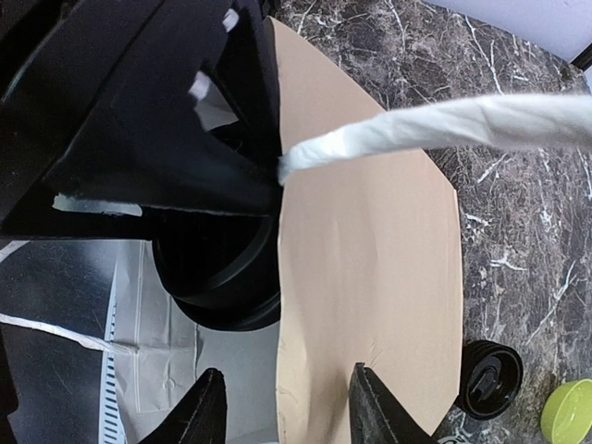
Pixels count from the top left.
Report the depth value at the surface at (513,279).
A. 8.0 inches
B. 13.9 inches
B
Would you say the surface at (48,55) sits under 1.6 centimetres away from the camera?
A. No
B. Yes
A
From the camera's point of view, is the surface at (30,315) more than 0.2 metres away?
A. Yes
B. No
A
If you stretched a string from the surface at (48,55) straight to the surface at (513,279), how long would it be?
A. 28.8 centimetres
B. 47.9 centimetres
B
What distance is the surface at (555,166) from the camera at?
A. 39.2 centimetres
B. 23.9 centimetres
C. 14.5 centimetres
A
